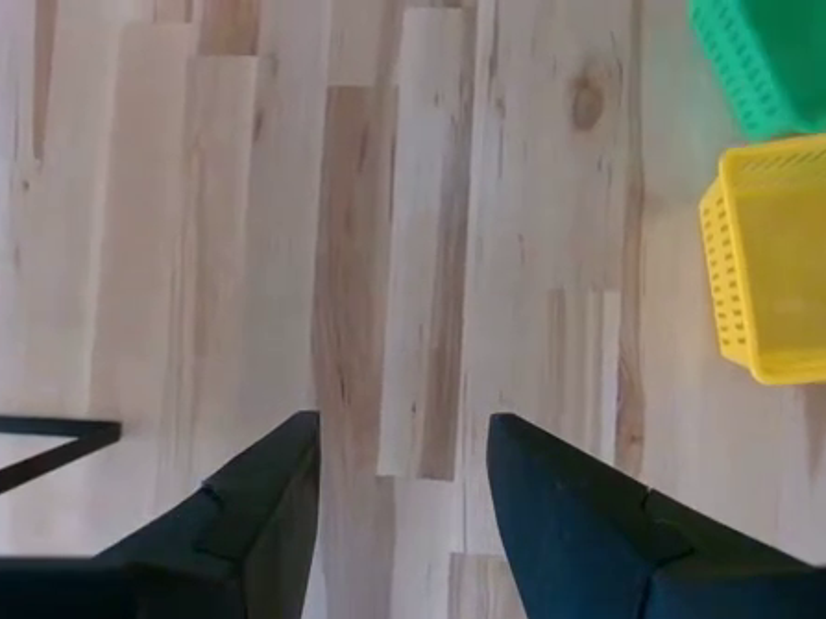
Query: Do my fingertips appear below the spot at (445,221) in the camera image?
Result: Yes.
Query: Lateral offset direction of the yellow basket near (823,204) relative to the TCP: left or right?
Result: From what I can see, right.
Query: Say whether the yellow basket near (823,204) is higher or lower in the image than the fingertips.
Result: In the image, the yellow basket near (823,204) appears higher than the fingertips.
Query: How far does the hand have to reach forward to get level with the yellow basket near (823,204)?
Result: 23.9 centimeters along the approach axis.
